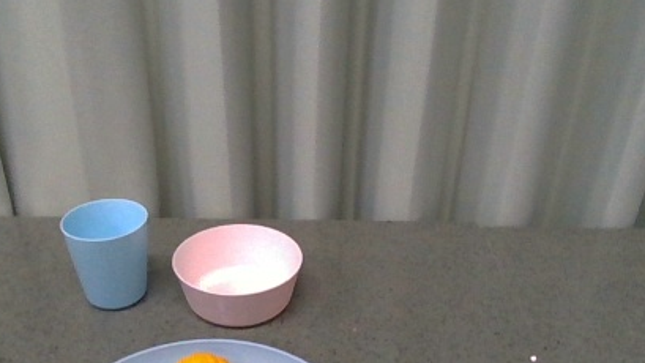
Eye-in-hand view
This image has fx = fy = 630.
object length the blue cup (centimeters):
10.4
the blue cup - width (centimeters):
6.7
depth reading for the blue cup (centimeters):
53.8
